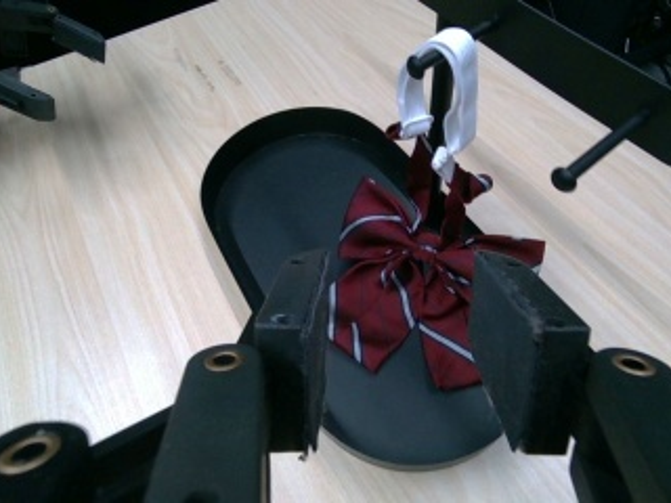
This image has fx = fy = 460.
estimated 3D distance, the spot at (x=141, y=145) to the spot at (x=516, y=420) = 0.425 m
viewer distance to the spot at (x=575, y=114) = 0.396 m
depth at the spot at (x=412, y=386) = 0.277 m
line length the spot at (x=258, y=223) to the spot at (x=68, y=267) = 0.148 m
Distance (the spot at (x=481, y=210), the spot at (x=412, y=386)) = 0.151 m
